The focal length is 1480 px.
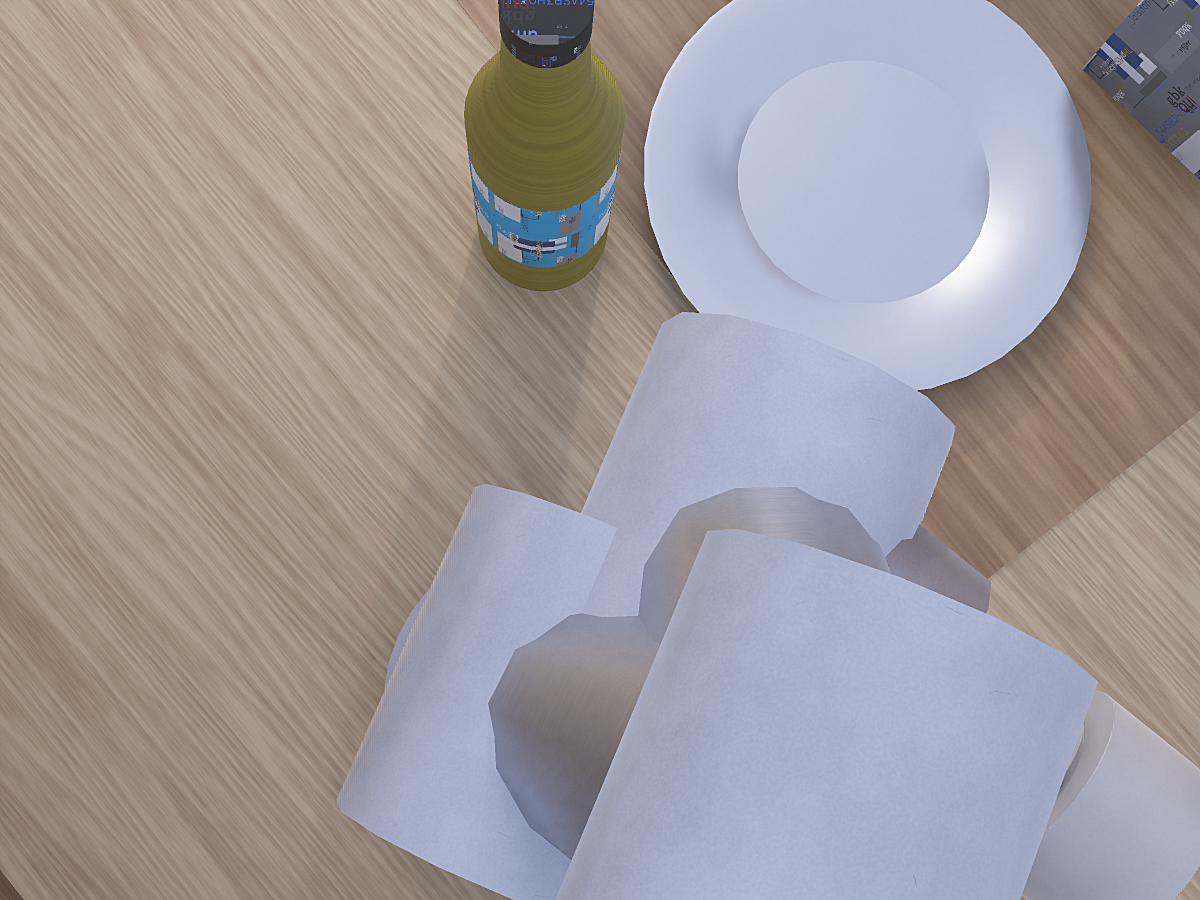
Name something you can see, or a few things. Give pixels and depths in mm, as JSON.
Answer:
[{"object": "bottle", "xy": [544, 145], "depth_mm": 524}]

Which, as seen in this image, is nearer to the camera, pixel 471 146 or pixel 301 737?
pixel 471 146

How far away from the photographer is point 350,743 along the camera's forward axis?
64.7 centimetres

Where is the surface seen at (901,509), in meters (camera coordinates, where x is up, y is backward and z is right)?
(-0.018, -0.457, 0.093)

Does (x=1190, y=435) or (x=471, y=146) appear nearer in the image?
(x=471, y=146)

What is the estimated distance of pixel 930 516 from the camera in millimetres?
673

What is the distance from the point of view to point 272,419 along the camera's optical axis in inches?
26.32

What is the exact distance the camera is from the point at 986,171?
0.70m

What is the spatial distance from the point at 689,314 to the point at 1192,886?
14.83 inches

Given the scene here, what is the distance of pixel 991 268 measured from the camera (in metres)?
0.68

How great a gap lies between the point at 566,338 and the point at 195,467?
0.580 ft

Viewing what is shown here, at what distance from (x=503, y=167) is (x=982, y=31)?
11.16 inches

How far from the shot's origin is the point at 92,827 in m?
0.64

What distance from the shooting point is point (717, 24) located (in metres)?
0.69

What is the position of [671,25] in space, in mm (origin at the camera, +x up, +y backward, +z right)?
(202, -706, 34)

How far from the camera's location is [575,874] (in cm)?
36.1

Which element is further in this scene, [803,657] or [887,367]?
[887,367]

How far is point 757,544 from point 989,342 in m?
0.36
